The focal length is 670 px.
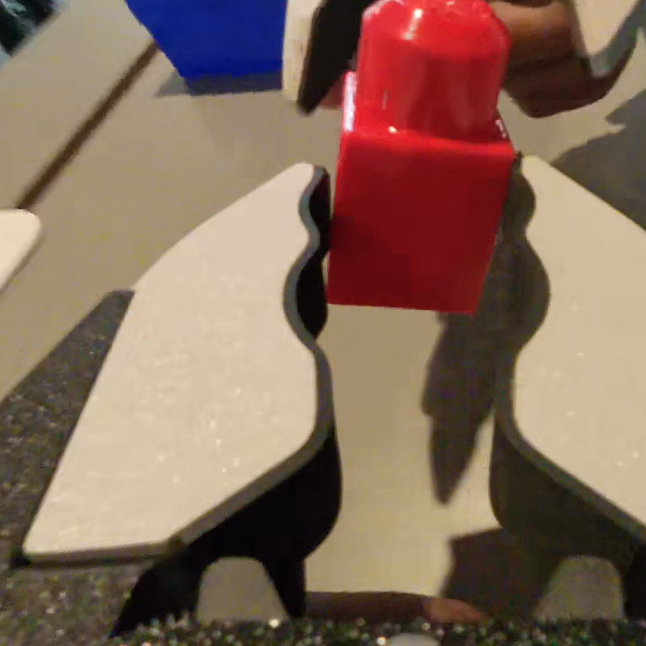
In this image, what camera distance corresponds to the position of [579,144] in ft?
1.065

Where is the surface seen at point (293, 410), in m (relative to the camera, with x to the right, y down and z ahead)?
(-0.002, 0.009, 0.080)

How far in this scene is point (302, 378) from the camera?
8.3 cm

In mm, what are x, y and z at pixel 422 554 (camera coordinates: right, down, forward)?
(36, 76, 235)

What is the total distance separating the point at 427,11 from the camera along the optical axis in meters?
0.104

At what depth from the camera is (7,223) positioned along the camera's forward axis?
0.445m

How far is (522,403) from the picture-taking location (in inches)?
3.03

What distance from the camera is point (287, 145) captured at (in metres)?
0.409

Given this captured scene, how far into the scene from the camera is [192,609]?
0.073 metres

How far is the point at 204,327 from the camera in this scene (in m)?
0.091

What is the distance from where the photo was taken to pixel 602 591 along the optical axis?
60 millimetres
